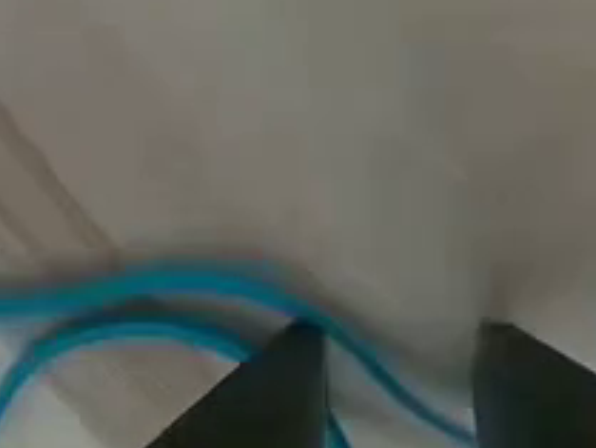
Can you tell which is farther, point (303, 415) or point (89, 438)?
point (89, 438)

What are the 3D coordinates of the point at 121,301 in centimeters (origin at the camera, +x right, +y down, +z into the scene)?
(-1.9, 0.8, 10.3)

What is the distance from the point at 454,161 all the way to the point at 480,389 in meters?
0.027

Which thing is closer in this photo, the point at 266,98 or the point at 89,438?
the point at 266,98

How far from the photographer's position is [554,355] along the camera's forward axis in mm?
95

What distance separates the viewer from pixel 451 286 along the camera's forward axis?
0.328ft

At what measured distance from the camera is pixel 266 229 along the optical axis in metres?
0.098

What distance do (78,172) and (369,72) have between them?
1.24 inches

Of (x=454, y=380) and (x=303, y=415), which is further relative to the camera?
(x=454, y=380)

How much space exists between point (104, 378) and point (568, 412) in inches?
2.10

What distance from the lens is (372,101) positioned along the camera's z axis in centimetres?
9.0

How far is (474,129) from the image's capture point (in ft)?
0.299

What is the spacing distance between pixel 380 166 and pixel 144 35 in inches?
1.05

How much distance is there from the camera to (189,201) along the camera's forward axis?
0.316 ft

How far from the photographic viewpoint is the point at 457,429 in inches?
4.32

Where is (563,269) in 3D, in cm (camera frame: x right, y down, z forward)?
(2.8, 0.5, 9.9)

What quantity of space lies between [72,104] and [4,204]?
0.014 m

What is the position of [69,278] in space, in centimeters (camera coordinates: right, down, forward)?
(-2.5, 0.6, 10.1)

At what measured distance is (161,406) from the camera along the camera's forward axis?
11.0 centimetres

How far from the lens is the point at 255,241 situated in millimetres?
98
